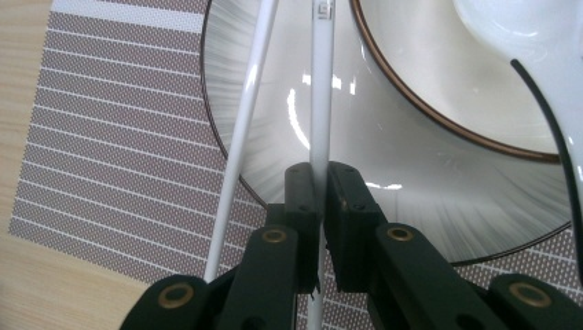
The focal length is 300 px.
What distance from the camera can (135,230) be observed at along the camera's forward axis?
18.2 cm

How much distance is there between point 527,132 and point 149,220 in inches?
7.84

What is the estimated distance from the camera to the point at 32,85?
0.200 m

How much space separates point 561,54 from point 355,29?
0.083m

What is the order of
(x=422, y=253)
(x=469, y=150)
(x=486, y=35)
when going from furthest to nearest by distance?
1. (x=469, y=150)
2. (x=486, y=35)
3. (x=422, y=253)

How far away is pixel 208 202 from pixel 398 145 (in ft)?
0.353

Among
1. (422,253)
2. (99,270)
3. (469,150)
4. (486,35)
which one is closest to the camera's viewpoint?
(422,253)

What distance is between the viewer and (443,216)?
131 millimetres

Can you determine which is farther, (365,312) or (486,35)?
(365,312)

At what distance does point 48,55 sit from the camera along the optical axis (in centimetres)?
19.7

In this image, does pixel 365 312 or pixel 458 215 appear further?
pixel 365 312

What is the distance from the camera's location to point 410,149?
0.142 meters

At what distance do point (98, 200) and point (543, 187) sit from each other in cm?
23.4

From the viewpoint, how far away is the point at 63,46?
195 mm

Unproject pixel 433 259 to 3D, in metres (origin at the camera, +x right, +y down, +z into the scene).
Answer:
(0.029, 0.019, 0.060)

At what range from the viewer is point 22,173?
201 millimetres

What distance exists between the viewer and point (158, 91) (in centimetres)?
17.9

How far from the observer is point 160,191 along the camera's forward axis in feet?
0.587

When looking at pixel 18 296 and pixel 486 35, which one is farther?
pixel 18 296

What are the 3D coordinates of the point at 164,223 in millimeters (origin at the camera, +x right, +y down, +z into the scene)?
(-76, 35, 178)

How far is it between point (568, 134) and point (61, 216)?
0.829 feet

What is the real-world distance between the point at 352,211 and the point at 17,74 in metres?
0.251

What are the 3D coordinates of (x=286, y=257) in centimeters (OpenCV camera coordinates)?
(-0.1, 1.9, 6.2)
